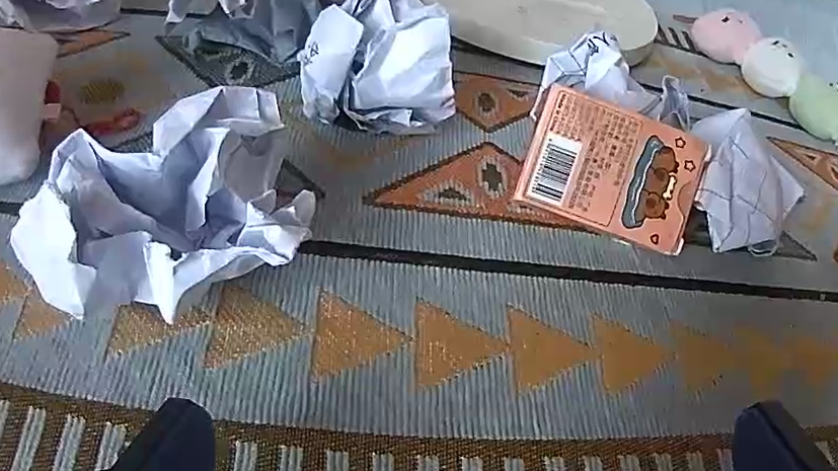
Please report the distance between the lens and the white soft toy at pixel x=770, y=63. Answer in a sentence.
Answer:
The white soft toy at pixel x=770, y=63 sits about 31.8 cm away.
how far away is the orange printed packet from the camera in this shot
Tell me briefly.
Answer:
The depth is 19.0 cm.
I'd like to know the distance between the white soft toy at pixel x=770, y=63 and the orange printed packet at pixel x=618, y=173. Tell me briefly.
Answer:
19.6 cm or so.
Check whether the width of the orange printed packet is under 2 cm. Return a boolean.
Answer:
False
